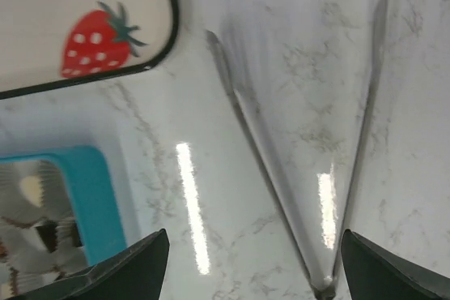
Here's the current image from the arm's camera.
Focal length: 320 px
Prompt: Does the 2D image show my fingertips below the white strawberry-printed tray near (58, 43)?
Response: yes

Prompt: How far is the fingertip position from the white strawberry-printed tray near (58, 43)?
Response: 284 mm

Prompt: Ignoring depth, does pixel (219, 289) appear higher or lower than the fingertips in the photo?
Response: lower

